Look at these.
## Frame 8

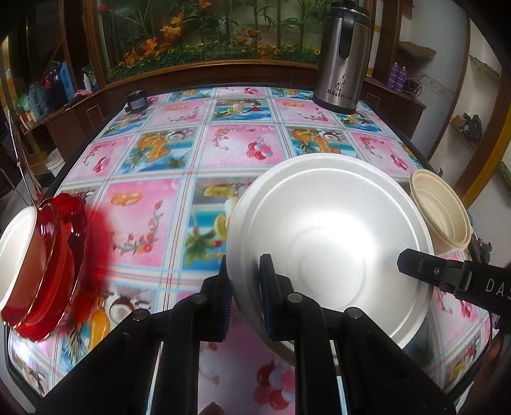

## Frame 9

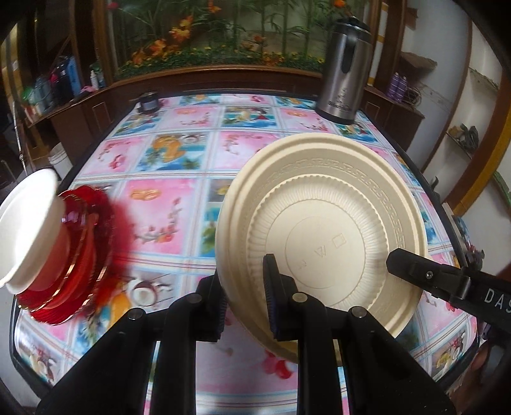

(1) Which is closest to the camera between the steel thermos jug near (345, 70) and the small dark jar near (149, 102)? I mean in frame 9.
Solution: The steel thermos jug
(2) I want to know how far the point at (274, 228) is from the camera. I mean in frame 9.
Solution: 14.0 centimetres
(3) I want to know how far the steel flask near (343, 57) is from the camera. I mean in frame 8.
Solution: 29.2 centimetres
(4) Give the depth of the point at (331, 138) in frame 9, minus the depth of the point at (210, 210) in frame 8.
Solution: -10.2 centimetres
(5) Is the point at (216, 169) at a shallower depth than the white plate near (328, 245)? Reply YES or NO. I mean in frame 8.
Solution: NO
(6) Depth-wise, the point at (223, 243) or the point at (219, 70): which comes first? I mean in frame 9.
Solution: The point at (223, 243)
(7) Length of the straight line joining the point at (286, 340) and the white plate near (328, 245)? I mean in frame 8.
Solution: 10.5 centimetres
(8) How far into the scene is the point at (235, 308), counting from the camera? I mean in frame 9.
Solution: 8.6 centimetres
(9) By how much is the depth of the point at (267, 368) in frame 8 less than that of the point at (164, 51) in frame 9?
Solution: 74.4 centimetres
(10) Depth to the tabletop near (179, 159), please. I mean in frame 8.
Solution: 28.4 centimetres
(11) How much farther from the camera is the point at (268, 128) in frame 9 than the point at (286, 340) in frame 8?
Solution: 33.7 centimetres
